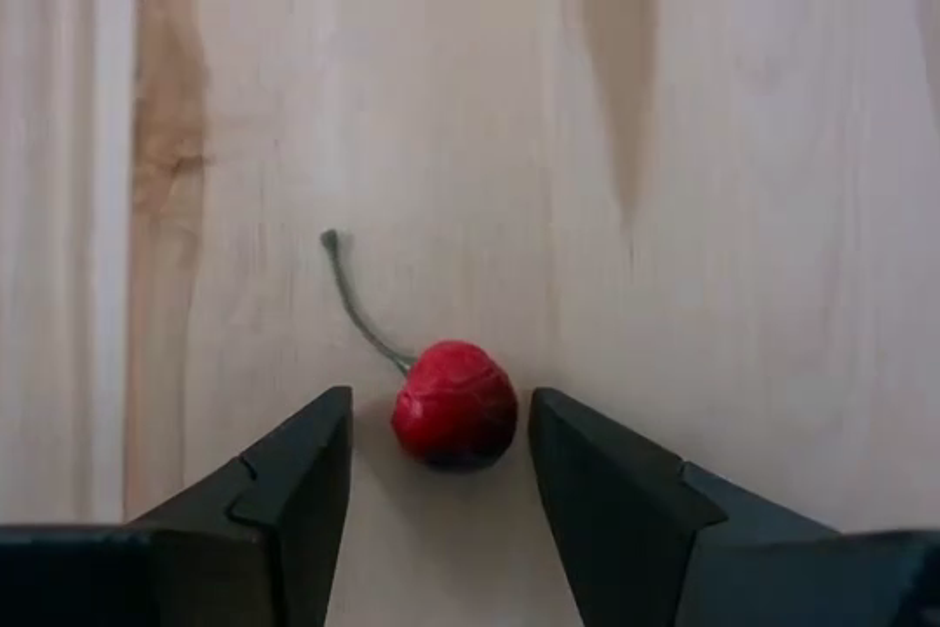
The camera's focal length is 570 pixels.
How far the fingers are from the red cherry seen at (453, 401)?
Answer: 1.0 centimeters
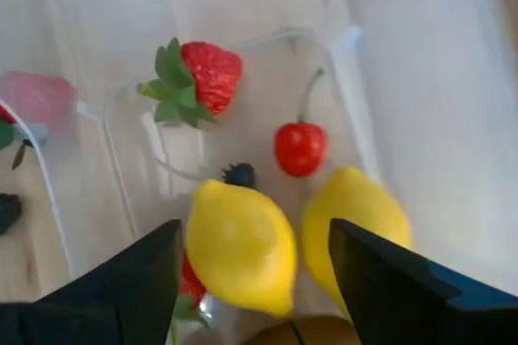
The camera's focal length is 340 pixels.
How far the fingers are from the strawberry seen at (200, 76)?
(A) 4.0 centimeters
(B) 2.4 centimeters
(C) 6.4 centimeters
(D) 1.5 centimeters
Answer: C
